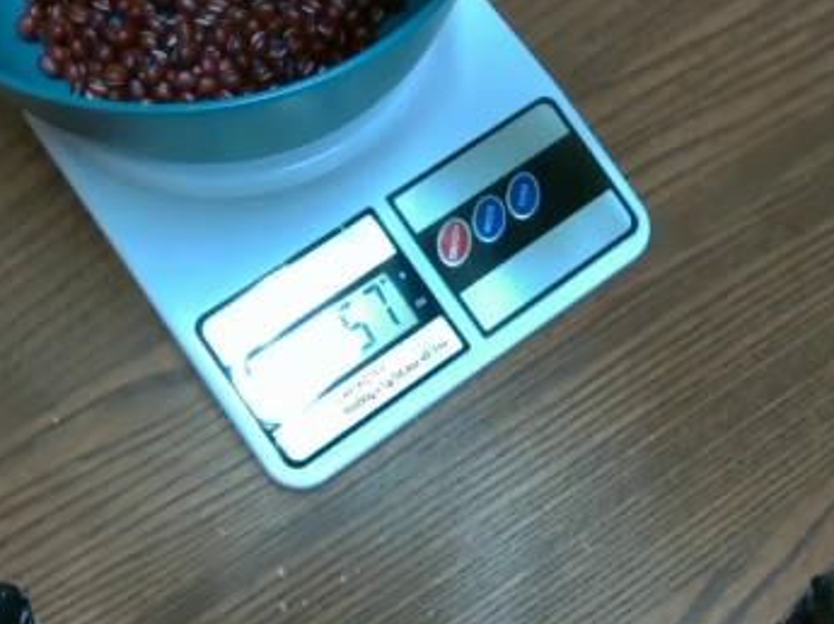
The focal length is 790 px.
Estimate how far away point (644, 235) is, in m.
0.266
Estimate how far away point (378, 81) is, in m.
0.198
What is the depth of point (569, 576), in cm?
25.3
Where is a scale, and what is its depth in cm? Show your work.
Pixel: (351, 264)
Opposite edges: (160, 312), (533, 56)
Span in pixels = sqrt((533 - 160)**2 + (312 - 56)**2) = 452 px
Physical span ~ 15.0 cm
Distance from the camera = focal length * physical span / span in pixels = 790 * 15.0 / 452 = 26.2 cm
